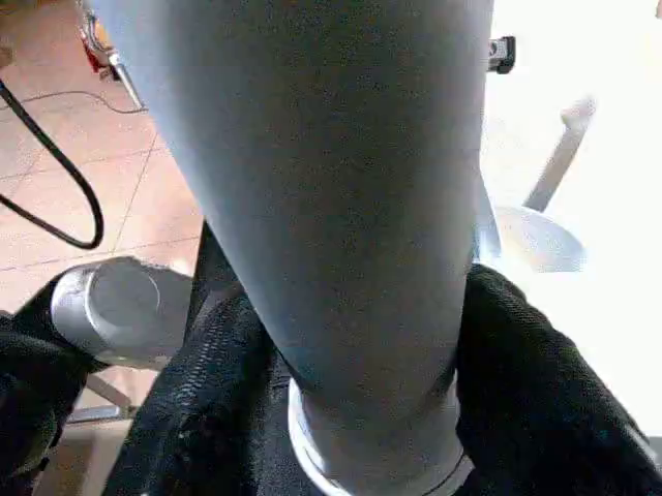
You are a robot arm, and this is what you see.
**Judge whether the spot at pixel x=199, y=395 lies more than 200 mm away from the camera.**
no

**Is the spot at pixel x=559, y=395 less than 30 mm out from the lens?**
no

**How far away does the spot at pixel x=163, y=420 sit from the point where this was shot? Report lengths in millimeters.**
approx. 64 mm

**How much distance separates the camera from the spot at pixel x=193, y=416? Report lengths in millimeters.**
approx. 65 mm

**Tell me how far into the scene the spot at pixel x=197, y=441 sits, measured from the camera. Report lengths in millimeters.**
approx. 63 mm

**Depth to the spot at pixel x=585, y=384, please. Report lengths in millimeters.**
approx. 68 mm

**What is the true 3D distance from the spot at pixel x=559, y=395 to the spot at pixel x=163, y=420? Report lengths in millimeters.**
approx. 65 mm

